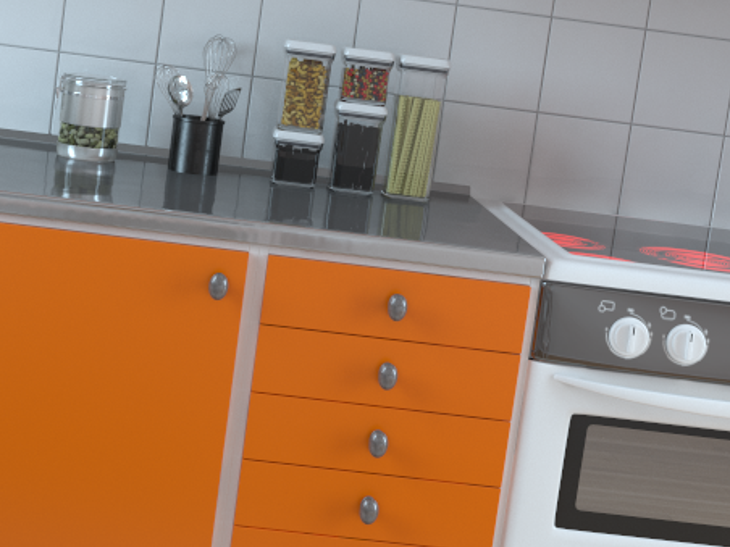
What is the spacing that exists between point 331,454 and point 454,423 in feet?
0.63

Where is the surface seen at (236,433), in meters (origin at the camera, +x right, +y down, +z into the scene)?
(-0.19, 0.24, 2.18)

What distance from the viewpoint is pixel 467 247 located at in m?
2.15

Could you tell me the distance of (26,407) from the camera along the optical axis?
2.13m

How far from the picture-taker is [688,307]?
7.21 ft

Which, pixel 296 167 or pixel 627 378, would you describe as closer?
pixel 627 378

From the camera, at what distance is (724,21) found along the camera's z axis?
280 cm

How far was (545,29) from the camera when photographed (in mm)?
2772

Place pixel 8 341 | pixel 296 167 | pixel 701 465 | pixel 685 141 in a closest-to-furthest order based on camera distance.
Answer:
pixel 8 341 < pixel 701 465 < pixel 296 167 < pixel 685 141

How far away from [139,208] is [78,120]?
0.49 meters

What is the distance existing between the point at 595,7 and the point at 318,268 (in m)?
0.96

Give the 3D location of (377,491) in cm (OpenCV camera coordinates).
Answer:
(2, 33, 221)

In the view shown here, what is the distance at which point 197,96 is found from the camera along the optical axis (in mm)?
2730

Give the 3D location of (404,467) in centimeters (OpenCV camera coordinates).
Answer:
(6, 29, 221)

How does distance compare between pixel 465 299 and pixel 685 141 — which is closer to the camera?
pixel 465 299

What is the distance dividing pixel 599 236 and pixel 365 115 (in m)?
0.46

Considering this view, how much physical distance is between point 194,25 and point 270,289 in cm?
78

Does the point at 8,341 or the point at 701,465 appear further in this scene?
the point at 701,465

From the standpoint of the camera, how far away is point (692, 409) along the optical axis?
7.15 feet

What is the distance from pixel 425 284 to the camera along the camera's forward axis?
7.07 feet

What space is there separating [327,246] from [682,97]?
102cm

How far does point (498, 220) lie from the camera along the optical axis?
98.3 inches

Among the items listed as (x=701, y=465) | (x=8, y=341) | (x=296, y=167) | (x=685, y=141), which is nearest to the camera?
(x=8, y=341)
